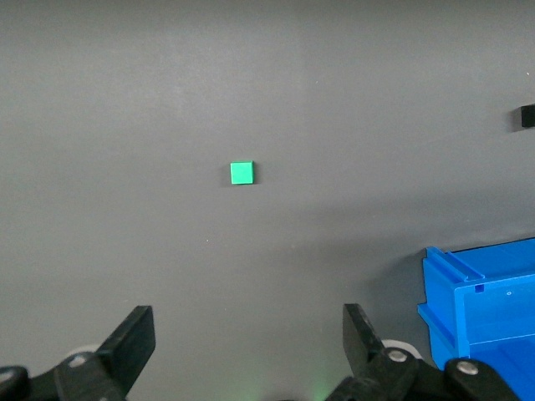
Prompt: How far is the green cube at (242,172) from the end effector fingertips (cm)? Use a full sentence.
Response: The distance from the fingertips to the green cube at (242,172) is 39.9 cm.

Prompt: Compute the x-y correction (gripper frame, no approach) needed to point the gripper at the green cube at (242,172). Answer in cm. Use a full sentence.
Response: The alignment correction needed for the green cube at (242,172) in the end effector's frame is 3.8 cm to the left and 8.1 cm up.

